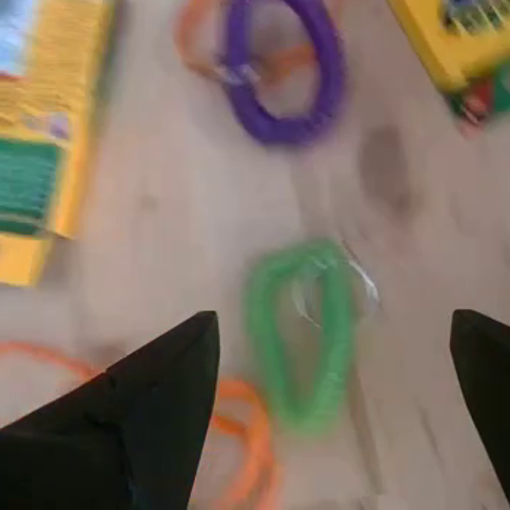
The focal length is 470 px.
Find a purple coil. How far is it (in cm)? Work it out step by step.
Position in the image: (295, 131)
Edges: (223, 64), (343, 64)
Size in pixels = 343 - 223 = 120 px
Actual size ~ 4.1 cm
Distance from the camera = focal length * actual size / size in pixels = 470 * 4.1 / 120 = 16.1 cm
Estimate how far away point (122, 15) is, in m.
0.184
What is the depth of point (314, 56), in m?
0.161
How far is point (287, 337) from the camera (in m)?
0.157
